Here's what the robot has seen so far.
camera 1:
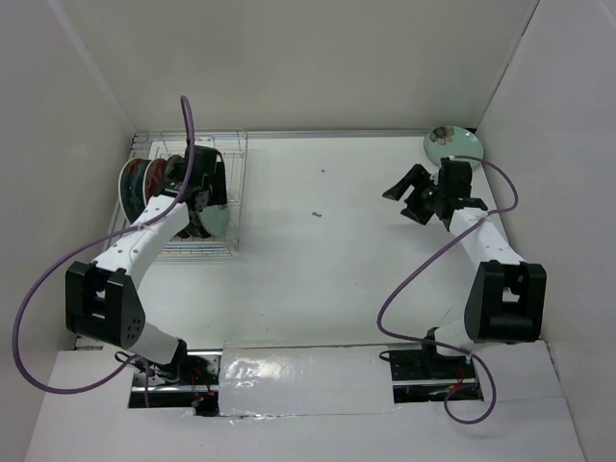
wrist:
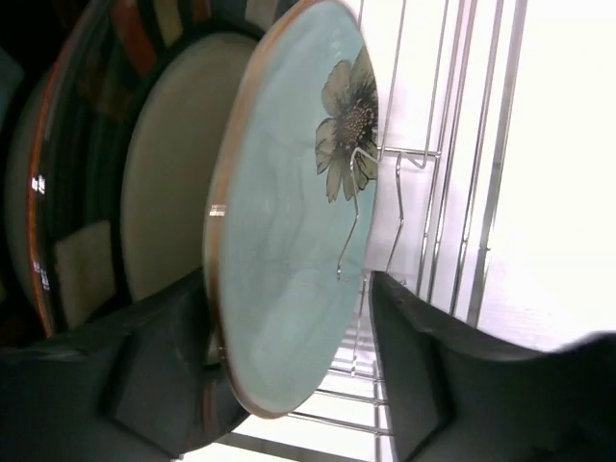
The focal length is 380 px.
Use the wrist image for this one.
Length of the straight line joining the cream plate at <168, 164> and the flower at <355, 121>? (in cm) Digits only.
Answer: 9.9
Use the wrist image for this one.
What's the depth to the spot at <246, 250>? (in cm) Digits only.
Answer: 12.6
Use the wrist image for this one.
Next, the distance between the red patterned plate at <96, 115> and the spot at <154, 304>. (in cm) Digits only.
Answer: 5.6
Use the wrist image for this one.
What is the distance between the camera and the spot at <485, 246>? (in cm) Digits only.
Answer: 29.1
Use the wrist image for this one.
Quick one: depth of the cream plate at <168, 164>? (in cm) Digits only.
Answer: 13.7
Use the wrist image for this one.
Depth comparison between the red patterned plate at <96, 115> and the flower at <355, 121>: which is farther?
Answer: flower
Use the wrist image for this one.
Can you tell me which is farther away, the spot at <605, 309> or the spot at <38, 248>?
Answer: spot at <605, 309>
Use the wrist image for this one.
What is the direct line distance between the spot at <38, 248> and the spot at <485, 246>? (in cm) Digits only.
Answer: 28.4
